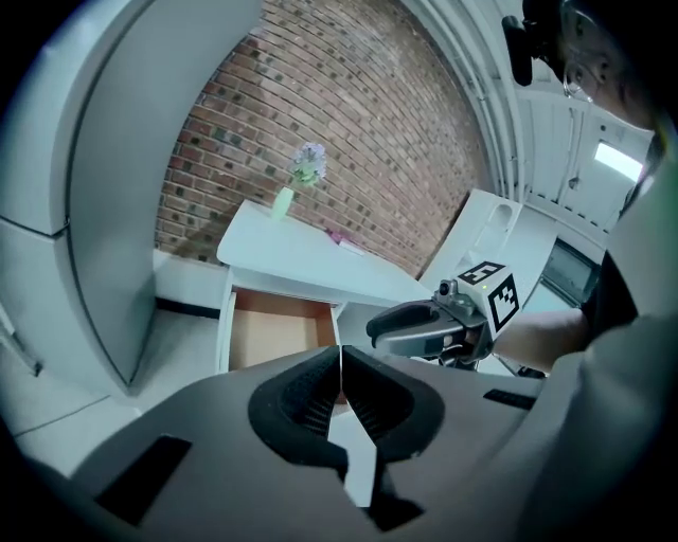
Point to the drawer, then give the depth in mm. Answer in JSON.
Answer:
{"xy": [279, 330], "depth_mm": 466}

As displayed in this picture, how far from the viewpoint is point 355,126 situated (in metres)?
0.740

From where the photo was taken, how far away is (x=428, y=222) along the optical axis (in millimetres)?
1467

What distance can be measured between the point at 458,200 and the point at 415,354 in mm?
2070

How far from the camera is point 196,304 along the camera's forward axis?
0.811 metres

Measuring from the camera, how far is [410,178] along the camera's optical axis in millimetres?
1095

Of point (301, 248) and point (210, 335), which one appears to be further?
point (210, 335)

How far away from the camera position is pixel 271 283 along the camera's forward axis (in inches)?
13.46

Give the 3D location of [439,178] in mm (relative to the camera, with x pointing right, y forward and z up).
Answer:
(902, 1231, 835)

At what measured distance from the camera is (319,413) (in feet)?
0.255

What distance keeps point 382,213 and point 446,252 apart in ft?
3.337

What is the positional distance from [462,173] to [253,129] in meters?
1.925

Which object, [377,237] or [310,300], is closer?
[310,300]

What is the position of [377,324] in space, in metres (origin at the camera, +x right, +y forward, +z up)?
(0.053, 0.222, -0.081)

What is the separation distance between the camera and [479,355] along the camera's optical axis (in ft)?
0.442

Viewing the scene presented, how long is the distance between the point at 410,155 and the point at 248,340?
1.424 meters

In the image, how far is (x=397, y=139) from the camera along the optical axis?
88.3cm
